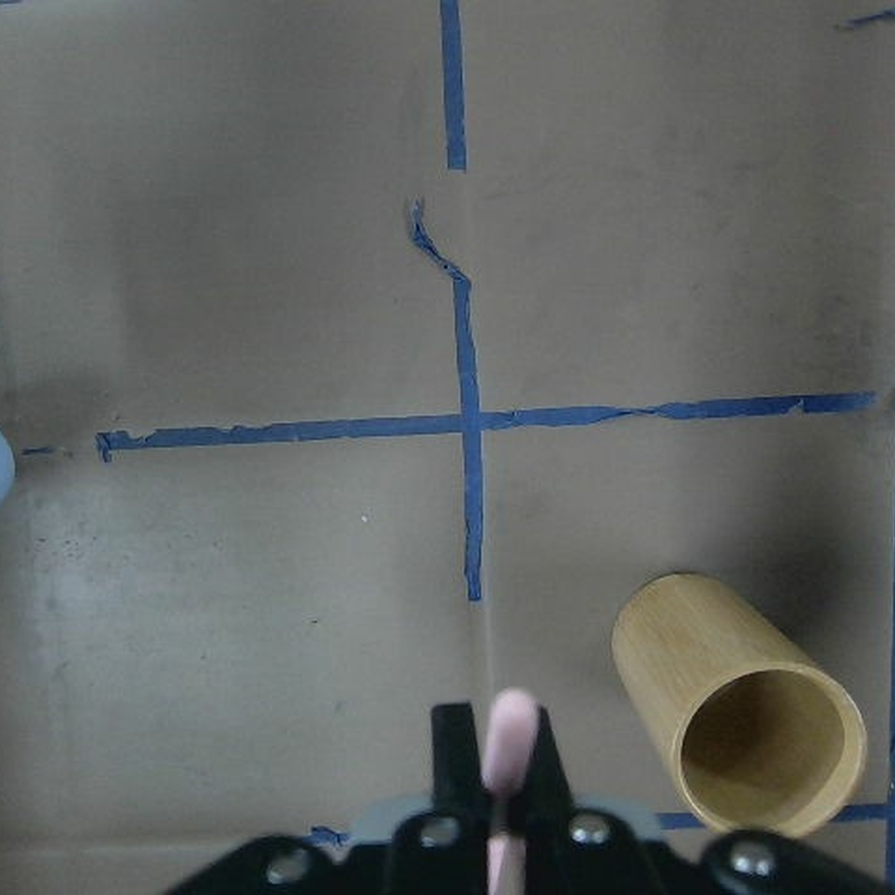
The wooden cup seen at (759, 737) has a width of 8 cm.
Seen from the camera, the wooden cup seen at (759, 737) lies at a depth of 43 cm.
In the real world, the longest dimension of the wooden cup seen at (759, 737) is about 14 cm.
